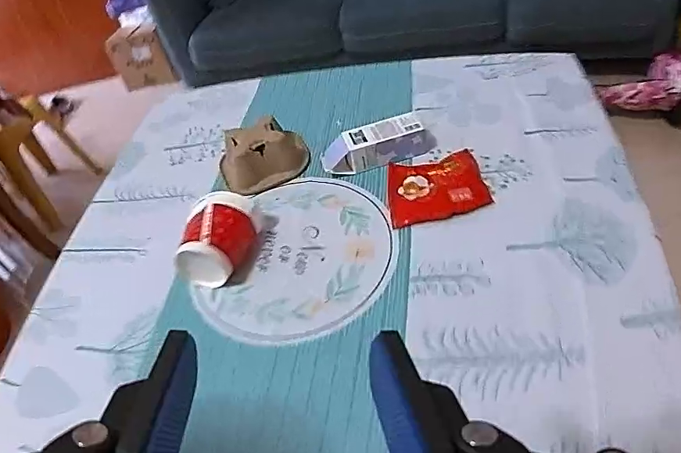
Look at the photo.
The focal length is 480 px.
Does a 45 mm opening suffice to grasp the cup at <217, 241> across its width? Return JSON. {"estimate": false}
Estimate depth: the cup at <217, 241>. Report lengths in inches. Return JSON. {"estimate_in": 16.5}
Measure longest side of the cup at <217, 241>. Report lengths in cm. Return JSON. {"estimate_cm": 9.3}
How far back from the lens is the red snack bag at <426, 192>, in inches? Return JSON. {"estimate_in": 17.5}
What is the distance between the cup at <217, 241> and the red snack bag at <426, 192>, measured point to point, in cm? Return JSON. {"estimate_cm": 20.2}
